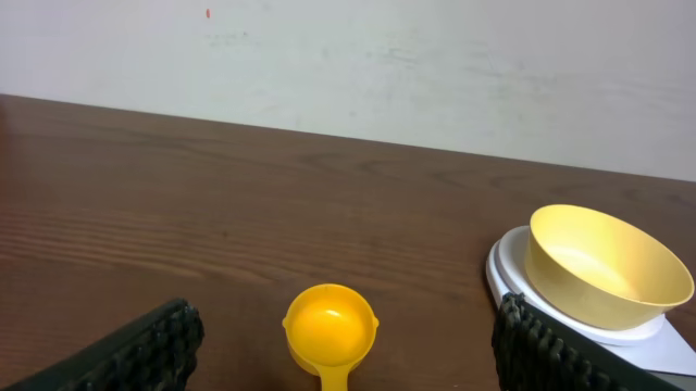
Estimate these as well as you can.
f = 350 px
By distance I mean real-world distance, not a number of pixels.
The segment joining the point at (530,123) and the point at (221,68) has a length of 52.0 cm.
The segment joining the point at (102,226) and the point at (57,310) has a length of 10.3 cm.
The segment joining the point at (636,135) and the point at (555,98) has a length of 18.1 cm.
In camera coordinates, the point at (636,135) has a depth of 62.2 cm.
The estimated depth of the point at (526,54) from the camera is 54.7 cm.
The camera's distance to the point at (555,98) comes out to 58.5 cm.
